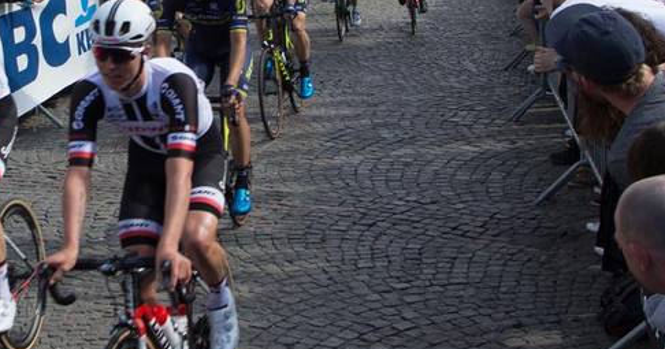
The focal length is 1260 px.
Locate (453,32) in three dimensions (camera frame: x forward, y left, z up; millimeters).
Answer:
(16703, -1566, 1864)

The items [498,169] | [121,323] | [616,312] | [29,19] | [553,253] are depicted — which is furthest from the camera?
[29,19]

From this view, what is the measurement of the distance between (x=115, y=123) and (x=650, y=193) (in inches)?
110

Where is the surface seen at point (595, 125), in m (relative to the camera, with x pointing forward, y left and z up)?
(5.18, -1.04, 0.20)

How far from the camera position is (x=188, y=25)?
31.0ft

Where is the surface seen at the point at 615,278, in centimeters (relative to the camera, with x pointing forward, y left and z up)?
(707, -150, -55)

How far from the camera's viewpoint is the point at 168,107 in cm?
525

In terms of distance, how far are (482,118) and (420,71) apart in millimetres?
2514

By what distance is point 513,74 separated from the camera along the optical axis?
13496 mm

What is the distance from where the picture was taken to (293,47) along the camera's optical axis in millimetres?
11929

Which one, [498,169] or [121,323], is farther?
[498,169]

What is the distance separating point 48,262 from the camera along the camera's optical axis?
466 centimetres

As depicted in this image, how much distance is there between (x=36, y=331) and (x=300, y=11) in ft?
18.3

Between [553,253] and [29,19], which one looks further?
[29,19]

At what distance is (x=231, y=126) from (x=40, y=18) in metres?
4.38

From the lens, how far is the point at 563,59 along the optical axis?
5.49 meters

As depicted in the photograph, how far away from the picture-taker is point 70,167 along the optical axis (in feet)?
17.5

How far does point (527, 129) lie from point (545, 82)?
762mm

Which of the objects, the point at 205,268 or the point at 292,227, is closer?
the point at 205,268

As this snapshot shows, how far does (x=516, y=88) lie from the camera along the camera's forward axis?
12718 mm

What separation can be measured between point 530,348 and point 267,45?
556 centimetres

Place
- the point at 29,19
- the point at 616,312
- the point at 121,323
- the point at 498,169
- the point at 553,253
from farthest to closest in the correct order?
the point at 29,19 → the point at 498,169 → the point at 553,253 → the point at 616,312 → the point at 121,323

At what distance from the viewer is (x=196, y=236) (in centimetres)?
526
